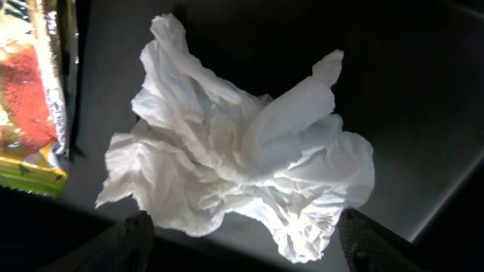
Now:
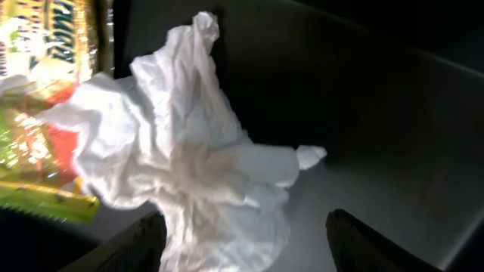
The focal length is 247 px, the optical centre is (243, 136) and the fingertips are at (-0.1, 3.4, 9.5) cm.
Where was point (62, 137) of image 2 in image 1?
[23, 105]
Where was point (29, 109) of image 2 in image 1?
out of view
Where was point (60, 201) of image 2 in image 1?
[24, 172]
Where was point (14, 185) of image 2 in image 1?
out of view
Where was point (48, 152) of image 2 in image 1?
[8, 120]
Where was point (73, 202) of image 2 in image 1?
[39, 174]
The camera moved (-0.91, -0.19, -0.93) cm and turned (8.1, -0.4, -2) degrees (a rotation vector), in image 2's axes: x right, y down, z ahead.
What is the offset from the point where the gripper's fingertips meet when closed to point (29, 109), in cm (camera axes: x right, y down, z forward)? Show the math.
Match in image 1: out of view, so can't triangulate
Estimated depth: about 11.2 cm
Right of the camera: about -9.9 cm
Down from the camera: about -1.3 cm
Offset = (right, down, depth) - fingertips = (-9.9, -1.3, 11.2) - (-0.1, 3.4, 9.5) = (-9.8, -4.7, 1.7) cm
Is that point where the fingertips would close? no
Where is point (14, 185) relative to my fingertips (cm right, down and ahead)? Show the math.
Match in image 1: out of view, so can't triangulate
Estimated depth: about 11.3 cm
Right of the camera = (x - centre x) * depth / focal length = (14 - 243) * 11.3 / 247 = -10.5 cm
Down from the camera = (y - centre y) * depth / focal length = (185 - 136) * 11.3 / 247 = 2.2 cm
Offset = (right, down, depth) - fingertips = (-10.5, 2.2, 11.3) - (-0.1, 3.4, 9.5) = (-10.4, -1.2, 1.8) cm
Is that point where the fingertips would close? no
